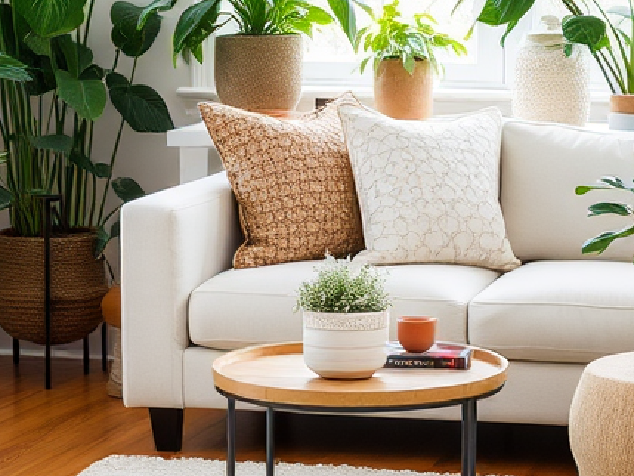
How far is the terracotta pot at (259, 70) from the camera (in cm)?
598.8
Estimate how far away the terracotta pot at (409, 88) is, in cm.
587.1
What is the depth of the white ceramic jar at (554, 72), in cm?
580.9
